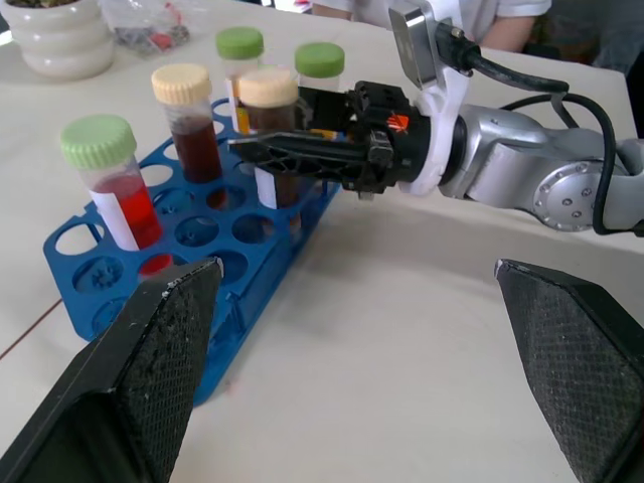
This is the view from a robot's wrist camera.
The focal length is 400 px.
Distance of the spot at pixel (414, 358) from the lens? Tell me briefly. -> Looks like 24.7 cm.
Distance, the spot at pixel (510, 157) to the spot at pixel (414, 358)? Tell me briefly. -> ~13.2 cm
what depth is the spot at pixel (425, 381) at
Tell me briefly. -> Close to 23.7 cm.
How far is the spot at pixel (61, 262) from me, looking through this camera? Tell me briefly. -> Around 23.4 cm.
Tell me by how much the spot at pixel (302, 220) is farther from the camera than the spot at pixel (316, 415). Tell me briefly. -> Around 6.8 cm deeper.
